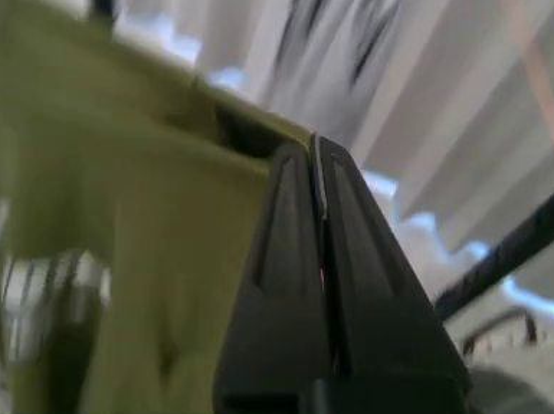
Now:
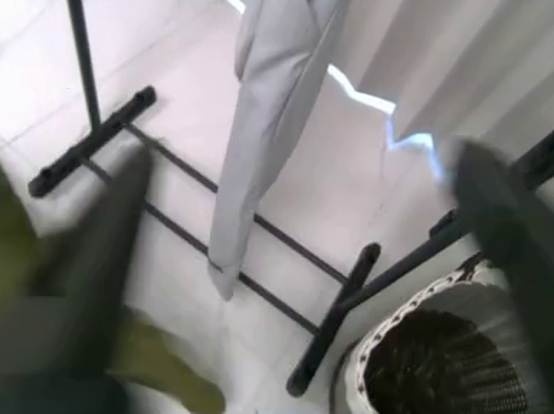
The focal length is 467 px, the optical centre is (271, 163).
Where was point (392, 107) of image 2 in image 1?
[394, 187]
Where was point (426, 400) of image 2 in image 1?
out of view
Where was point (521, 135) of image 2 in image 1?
[520, 219]
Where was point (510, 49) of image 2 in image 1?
[503, 136]
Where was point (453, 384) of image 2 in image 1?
out of view
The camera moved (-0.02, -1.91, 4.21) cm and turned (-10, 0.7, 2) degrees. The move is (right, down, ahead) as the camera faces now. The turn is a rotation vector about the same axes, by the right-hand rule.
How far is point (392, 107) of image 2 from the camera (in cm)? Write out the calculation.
In image 1: (394, 187)
Lens distortion: small
Corrected for the turn = (394, 187) rotated by (10, -0.7, -2) degrees = (388, 101)
Parallax in y = 101 − 107 = -6 px, too small to triangulate
Estimated depth ≈ 139.6 cm
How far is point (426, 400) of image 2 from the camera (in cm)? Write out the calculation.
In image 1: out of view, so can't triangulate
Estimated depth ≈ 98.0 cm
